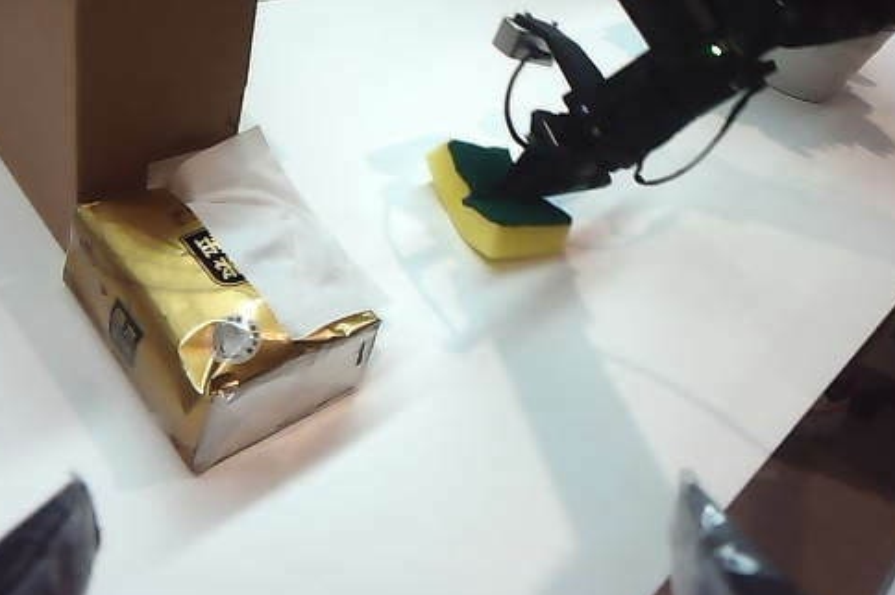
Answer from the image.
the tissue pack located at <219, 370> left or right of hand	left
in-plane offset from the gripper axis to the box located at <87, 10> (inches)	6.1 left and 1.3 down
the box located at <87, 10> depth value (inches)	14.3
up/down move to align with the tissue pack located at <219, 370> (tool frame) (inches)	6.9 down
